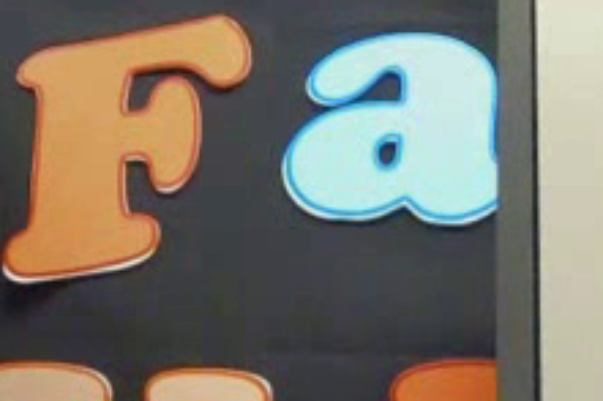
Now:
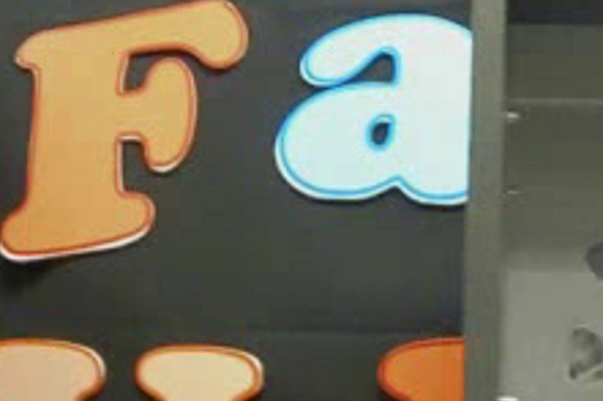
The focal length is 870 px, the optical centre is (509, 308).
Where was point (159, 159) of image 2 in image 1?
[164, 179]
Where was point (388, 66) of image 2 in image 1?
[395, 85]
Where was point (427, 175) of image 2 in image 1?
[435, 196]
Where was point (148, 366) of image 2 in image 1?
[156, 389]
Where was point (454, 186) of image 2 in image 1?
[467, 206]
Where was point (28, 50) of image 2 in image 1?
[30, 68]
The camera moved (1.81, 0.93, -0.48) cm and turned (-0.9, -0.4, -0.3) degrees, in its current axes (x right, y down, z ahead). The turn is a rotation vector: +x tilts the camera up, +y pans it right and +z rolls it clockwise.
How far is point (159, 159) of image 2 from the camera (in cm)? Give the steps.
Match in image 1: (164, 179)
Lens distortion: too large to triangulate
Estimated depth ≈ 80.2 cm
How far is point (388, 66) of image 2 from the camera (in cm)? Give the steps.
Match in image 1: (395, 85)
Lens distortion: too large to triangulate
Estimated depth ≈ 83.7 cm
